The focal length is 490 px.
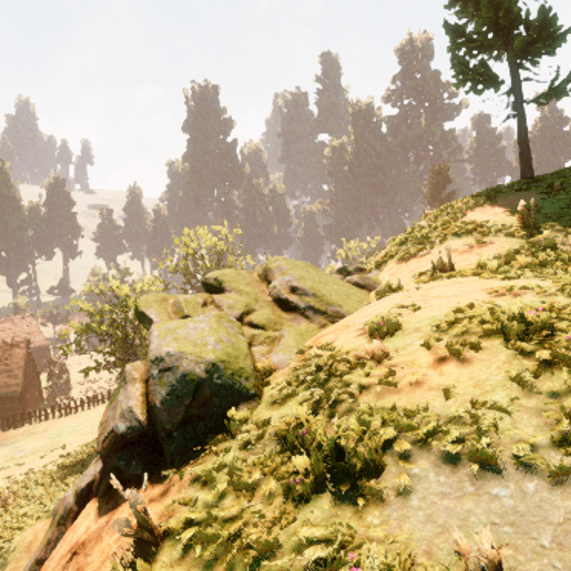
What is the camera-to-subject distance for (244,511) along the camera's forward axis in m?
5.07

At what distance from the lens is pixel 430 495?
428 centimetres

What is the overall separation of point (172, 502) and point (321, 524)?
2137 millimetres

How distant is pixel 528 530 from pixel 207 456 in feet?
12.6

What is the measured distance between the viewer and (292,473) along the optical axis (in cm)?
517

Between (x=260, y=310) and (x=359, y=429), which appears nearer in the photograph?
(x=359, y=429)

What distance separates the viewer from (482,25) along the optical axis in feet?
58.8

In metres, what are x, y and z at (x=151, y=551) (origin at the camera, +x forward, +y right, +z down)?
(5.38, -1.45, 2.87)

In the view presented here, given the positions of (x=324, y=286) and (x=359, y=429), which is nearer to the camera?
(x=359, y=429)

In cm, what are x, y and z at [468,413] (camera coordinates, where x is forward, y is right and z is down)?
(489, 179, 125)

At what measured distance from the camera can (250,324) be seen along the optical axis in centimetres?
949

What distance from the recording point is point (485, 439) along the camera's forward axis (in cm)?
450

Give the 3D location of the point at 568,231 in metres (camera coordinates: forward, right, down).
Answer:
(13.59, 7.77, -1.51)

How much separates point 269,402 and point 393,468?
7.93ft

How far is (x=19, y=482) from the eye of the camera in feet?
93.1

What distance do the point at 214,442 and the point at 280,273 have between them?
533 centimetres

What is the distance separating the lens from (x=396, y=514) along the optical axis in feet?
13.9

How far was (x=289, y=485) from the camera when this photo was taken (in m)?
5.02

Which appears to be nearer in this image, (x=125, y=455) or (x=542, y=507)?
(x=542, y=507)

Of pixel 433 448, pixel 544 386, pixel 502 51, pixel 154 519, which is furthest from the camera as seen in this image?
pixel 502 51

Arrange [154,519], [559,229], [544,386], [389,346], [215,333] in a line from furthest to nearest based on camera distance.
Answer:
[559,229] > [215,333] > [389,346] > [154,519] > [544,386]

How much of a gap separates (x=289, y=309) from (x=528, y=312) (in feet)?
17.1

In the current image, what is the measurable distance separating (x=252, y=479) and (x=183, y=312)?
427cm
